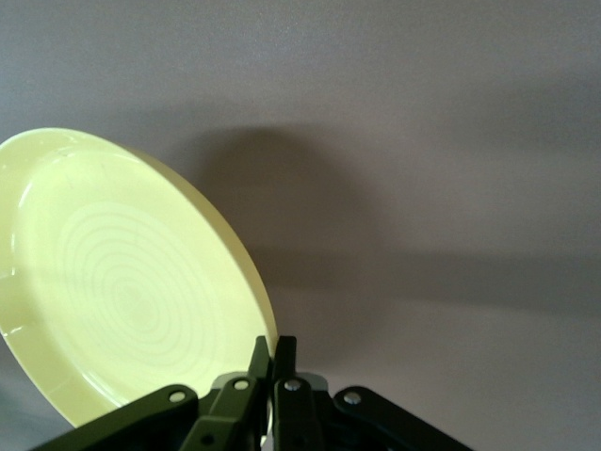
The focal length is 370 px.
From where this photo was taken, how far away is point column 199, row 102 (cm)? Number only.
22.8
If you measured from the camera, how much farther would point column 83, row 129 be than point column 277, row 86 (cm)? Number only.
5.0
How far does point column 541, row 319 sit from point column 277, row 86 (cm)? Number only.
21.0
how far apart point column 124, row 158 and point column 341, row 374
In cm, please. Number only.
21.6
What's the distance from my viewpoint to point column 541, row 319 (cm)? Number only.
21.6
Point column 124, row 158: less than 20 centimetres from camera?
Yep.
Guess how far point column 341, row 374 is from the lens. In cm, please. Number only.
27.5
